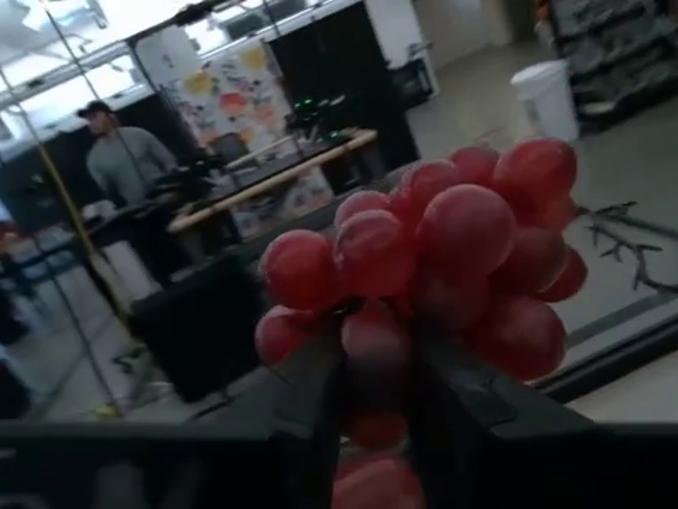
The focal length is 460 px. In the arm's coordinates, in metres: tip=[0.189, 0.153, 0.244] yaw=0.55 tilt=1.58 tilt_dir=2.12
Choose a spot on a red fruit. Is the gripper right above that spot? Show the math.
Red fruit: pixel (376, 245)
Where the gripper would land: (378, 338)
Gap right in the image ~ 0.007 m
Gap up in the image ~ -0.006 m (measured parallel to the ground, though from here the point appears above the landing spot)
Image right, in the arm's axes = (cos(yaw), sin(yaw)) = (cos(0.55), sin(0.55)) = (0.853, 0.523)
Image up, in the arm's axes = (-sin(yaw), cos(yaw)) = (-0.523, 0.853)
Move = gap right * image right + gap up * image up = 0.007 * (0.853, 0.523) + (-0.006) * (-0.523, 0.853) = (0.009, -0.001) m
Target = tip + move = (0.189, 0.153) + (0.009, -0.001) = (0.198, 0.152) m
Length of the move = sqrt(0.009**2 + (-0.001)**2) = 0.009 m
Lined up (within 0.02 m)? 0.009 < 0.02, so yes
